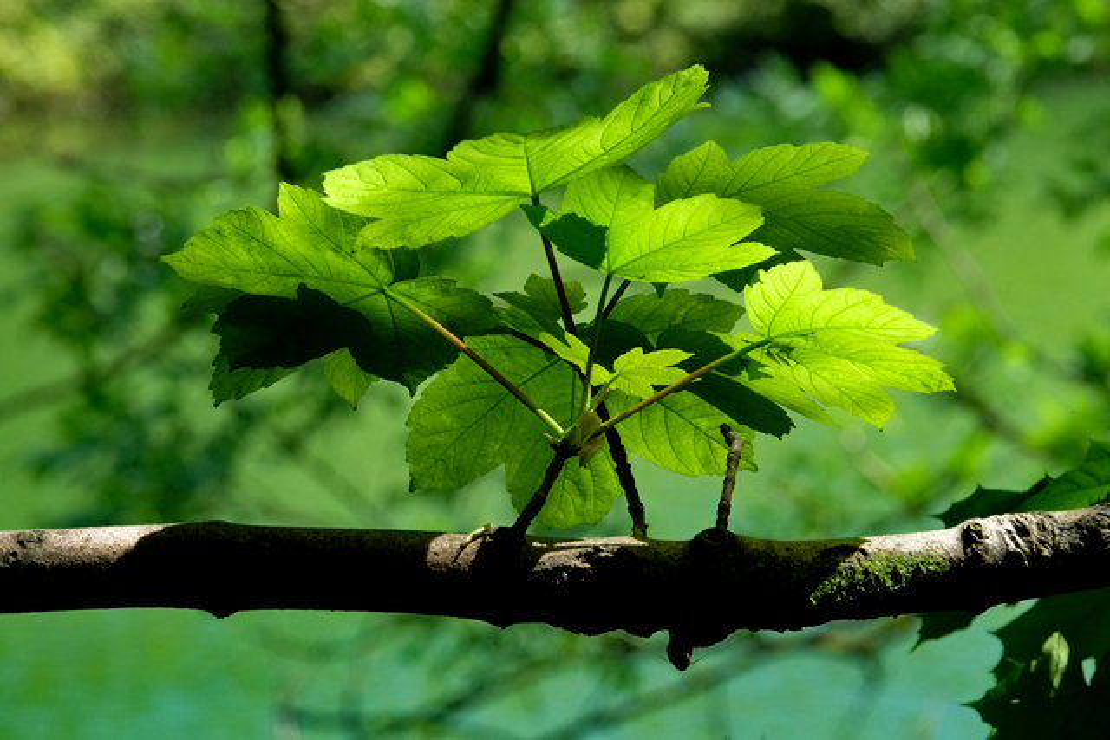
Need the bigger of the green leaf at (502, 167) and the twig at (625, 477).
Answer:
The green leaf.
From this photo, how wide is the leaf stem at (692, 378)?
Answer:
Approx. 0.002 metres.
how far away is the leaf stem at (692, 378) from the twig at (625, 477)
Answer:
Approx. 0.037 metres.
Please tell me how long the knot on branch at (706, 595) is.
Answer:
Approx. 0.040 metres.
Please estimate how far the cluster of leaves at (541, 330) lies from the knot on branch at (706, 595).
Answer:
Approx. 0.095 metres.
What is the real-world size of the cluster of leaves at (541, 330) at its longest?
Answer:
Approx. 0.223 metres.
